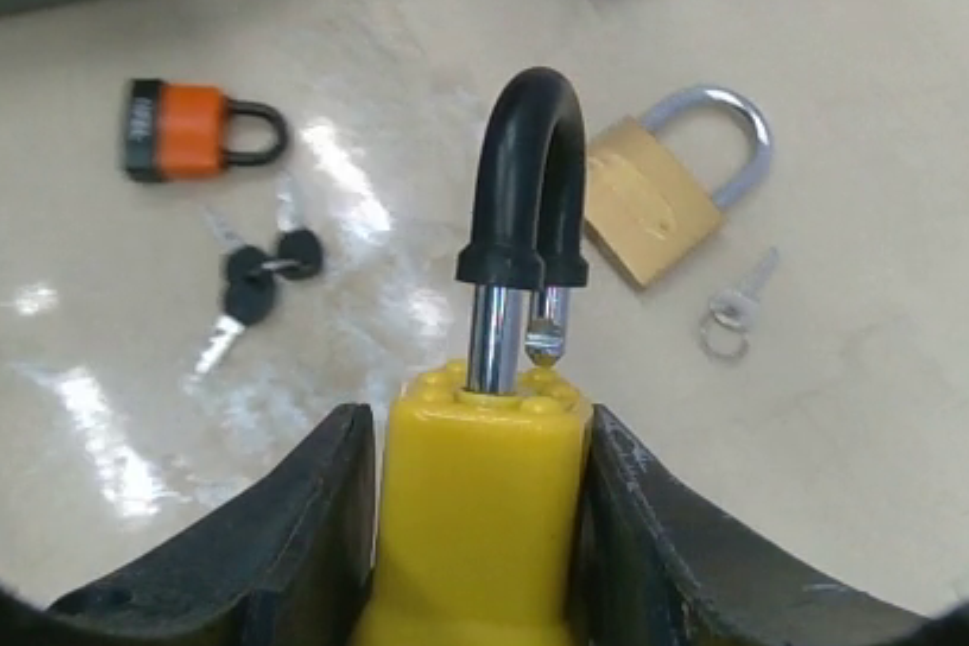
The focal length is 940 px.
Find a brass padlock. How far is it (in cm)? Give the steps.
Position in the image: (651, 214)
Edges: (630, 119), (719, 228)
Size in the image = sqrt((719 - 630)^2 + (228 - 119)^2) = 141 px
Physical size: about 6.3 cm
Depth = focal length * physical size / size in the image = 940 * 6.3 / 141 = 42.0 cm
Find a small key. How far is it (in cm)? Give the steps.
Position in the image: (252, 295)
Edges: (215, 367), (261, 274)
Size in the image = sqrt((261 - 215)^2 + (367 - 274)^2) = 104 px
Physical size: about 4.5 cm
Depth = focal length * physical size / size in the image = 940 * 4.5 / 104 = 40.7 cm
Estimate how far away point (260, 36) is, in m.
0.451
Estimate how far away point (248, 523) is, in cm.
9.4
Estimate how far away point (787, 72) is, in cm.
44.8
